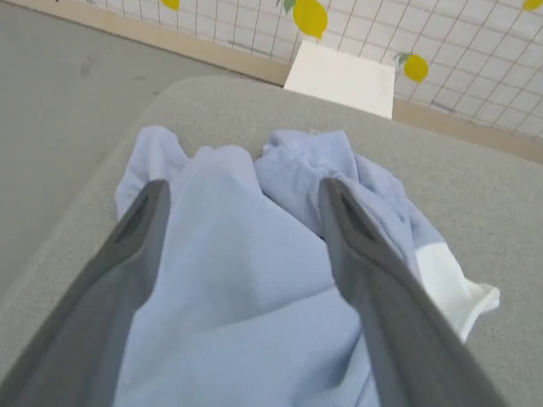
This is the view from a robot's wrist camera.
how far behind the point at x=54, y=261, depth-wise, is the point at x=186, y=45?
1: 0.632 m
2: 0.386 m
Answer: 1
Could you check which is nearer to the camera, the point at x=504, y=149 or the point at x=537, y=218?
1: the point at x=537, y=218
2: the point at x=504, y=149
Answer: 1
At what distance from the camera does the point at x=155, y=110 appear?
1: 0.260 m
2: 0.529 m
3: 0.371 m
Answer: 3
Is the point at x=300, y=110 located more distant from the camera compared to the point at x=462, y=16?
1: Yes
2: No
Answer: 2
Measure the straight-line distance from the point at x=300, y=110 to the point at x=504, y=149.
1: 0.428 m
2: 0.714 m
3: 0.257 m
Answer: 2
